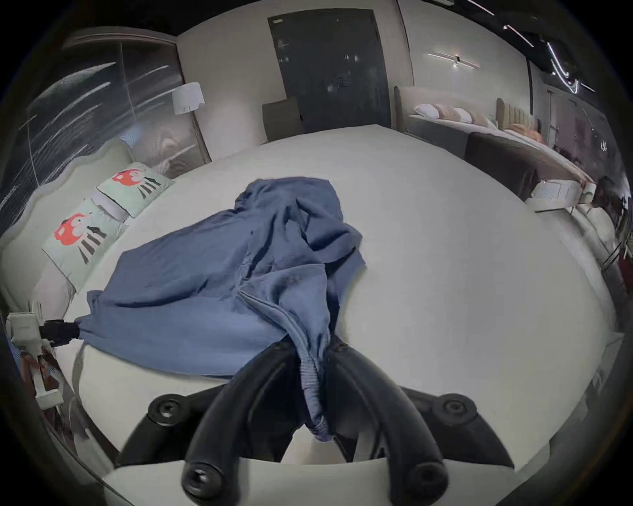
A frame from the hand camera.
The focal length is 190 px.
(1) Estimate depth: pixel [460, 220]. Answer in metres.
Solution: 0.237
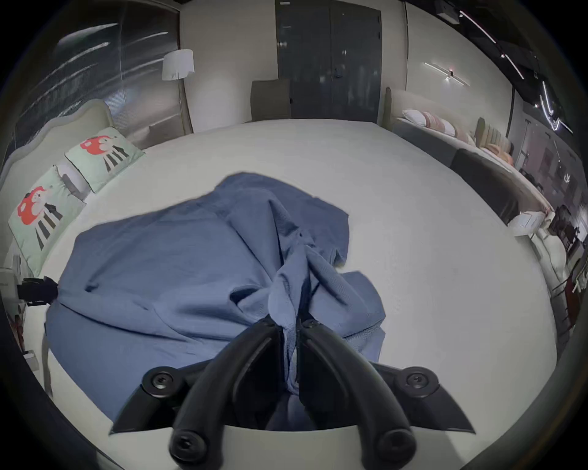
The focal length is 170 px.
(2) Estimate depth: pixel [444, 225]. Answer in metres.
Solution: 0.213
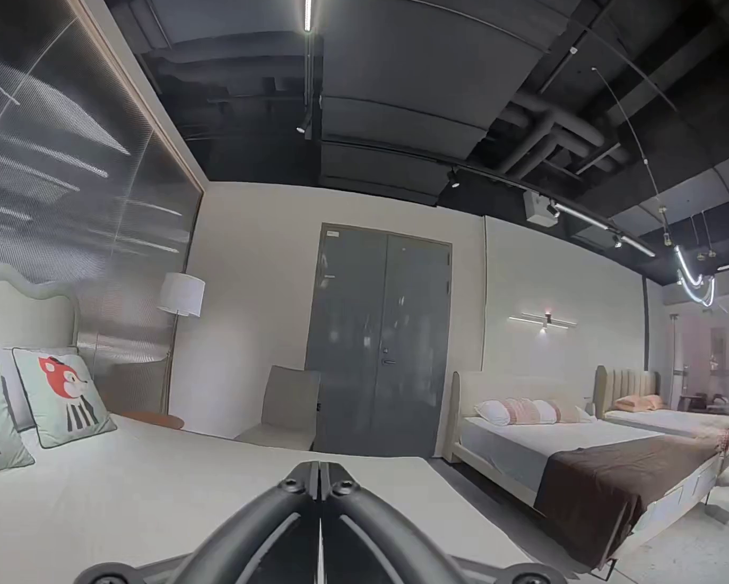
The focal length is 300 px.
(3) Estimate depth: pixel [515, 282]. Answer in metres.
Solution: 3.383
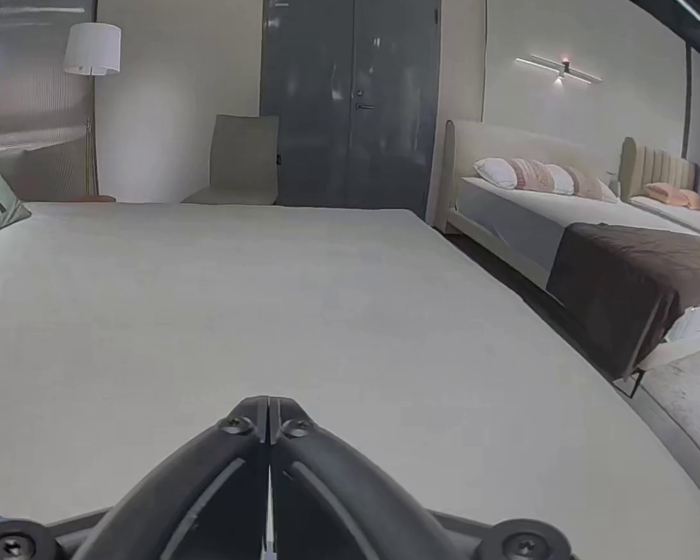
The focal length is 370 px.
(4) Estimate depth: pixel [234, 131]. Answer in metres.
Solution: 1.821
